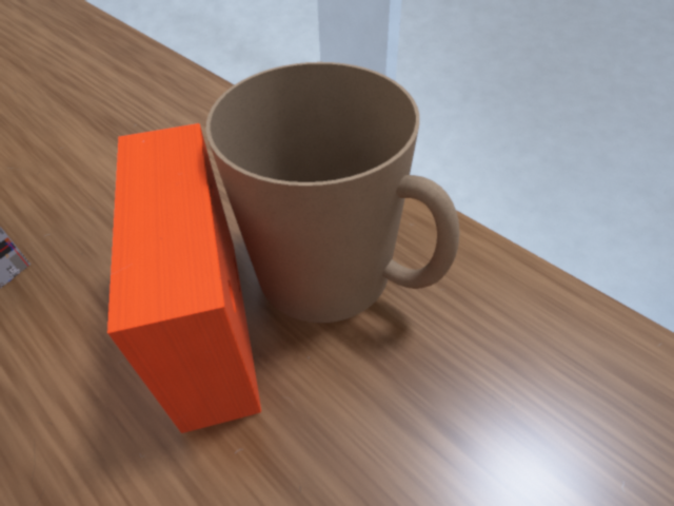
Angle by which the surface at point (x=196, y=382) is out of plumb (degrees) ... 0 deg
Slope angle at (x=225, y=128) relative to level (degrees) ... 87 deg
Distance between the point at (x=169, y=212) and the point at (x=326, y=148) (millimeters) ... 111 millimeters
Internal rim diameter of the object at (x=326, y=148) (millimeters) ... 90 millimeters
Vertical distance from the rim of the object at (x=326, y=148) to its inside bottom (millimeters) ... 102 millimeters
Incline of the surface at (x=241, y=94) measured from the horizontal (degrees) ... 87 deg
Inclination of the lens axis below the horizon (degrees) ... 49 deg
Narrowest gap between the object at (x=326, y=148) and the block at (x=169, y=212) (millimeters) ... 5 millimeters
